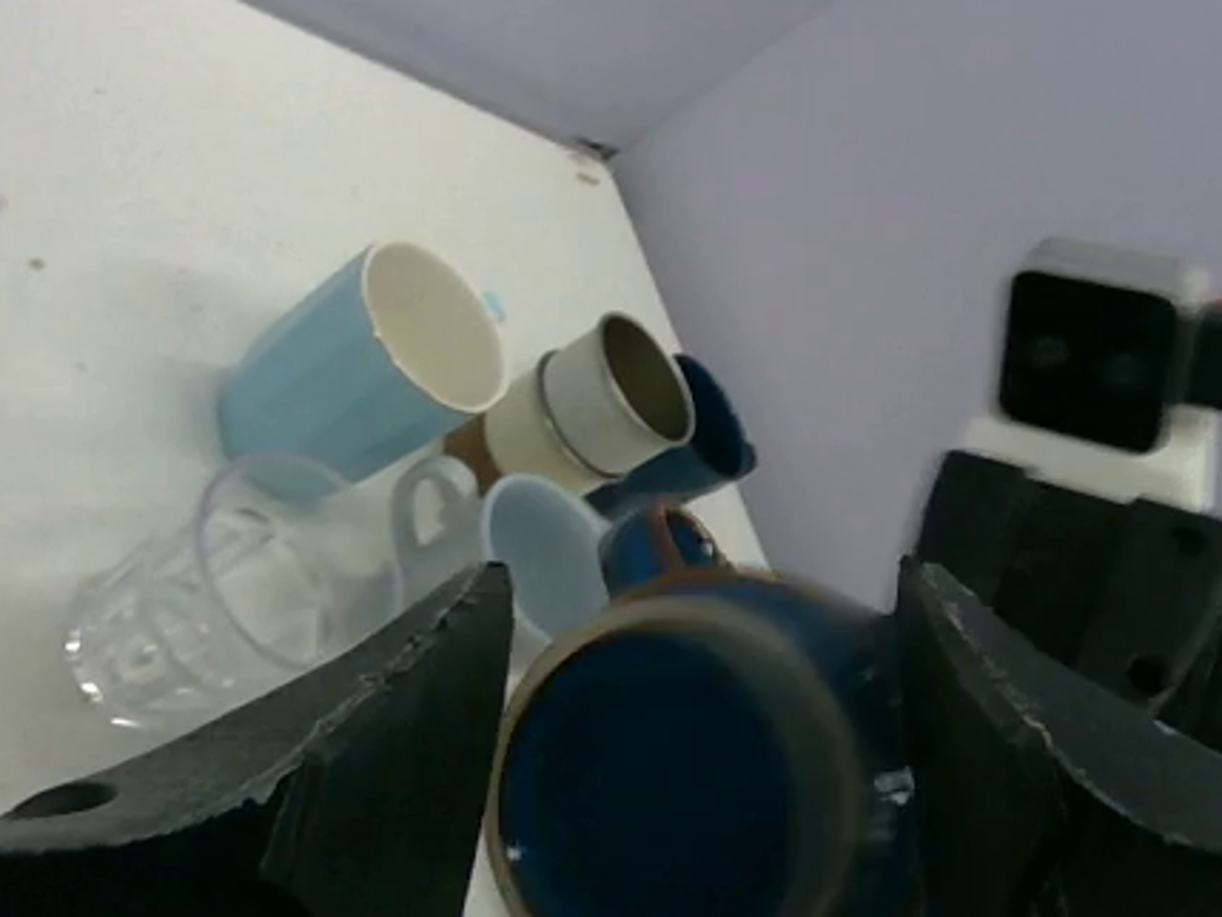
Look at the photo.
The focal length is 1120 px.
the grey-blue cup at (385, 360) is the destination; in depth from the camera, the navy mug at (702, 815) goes farther
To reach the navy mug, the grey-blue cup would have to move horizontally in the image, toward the right.
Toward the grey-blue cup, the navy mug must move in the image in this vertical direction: up.
